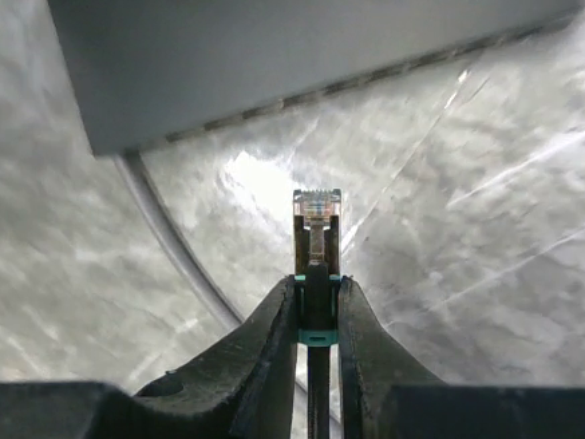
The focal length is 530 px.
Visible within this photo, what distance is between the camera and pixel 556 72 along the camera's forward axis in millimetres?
161

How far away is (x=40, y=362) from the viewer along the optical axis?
23.8 centimetres

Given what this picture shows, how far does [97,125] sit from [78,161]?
0.128 feet

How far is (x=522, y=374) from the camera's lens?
0.579 ft

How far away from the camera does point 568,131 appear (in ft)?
0.531

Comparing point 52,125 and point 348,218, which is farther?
point 52,125

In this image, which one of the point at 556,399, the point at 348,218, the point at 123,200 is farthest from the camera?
the point at 123,200

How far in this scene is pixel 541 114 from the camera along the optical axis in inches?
6.44

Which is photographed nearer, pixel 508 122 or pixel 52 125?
pixel 508 122

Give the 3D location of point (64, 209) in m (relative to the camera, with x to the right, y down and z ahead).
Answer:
(-0.092, -0.004, 0.223)

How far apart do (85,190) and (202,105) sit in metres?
0.071

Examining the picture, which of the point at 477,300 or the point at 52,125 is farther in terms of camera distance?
the point at 52,125

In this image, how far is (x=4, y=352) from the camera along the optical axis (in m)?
0.243

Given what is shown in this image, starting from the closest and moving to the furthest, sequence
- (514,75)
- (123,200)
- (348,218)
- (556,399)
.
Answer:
(556,399) → (514,75) → (348,218) → (123,200)

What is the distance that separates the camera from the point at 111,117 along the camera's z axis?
183 millimetres

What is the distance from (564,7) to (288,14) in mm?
86

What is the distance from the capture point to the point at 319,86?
176 mm

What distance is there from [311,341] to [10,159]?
16.2 cm

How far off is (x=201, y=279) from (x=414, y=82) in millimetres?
108

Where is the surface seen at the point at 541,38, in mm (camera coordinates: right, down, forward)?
(79, -57, 161)

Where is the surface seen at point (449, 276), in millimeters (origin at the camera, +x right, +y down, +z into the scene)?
(55, 20, 180)

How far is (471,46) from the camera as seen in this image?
0.546 feet

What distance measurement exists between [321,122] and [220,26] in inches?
1.81
